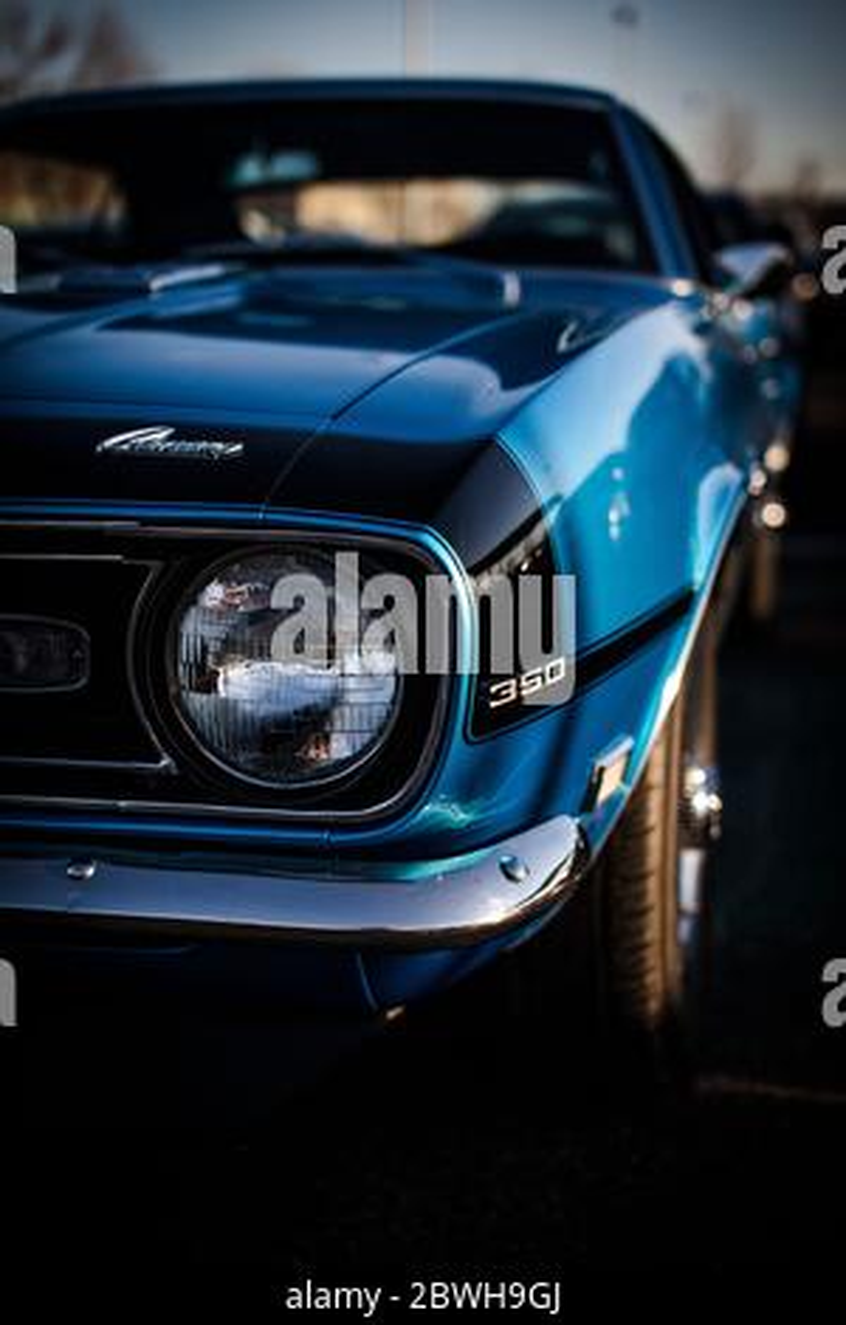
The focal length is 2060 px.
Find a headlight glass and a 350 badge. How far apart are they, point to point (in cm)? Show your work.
Headlight glass: at (283, 669), depth ≈ 158.6 cm
350 badge: at (528, 686), depth ≈ 160.2 cm
Difference in the image plane ≈ 19.0 cm
Depth difference = 160.2 − 158.6 = 1.6 cm
Total distance = √(difference in the image plane² + depth difference²) = √(19.0² + 1.6²) = 19.1 cm
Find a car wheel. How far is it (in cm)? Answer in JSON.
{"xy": [635, 914], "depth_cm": 194.6}
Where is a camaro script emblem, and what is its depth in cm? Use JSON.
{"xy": [164, 446], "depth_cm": 159.7}
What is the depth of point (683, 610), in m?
1.846
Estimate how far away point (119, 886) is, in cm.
157.3
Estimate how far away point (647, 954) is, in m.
1.976
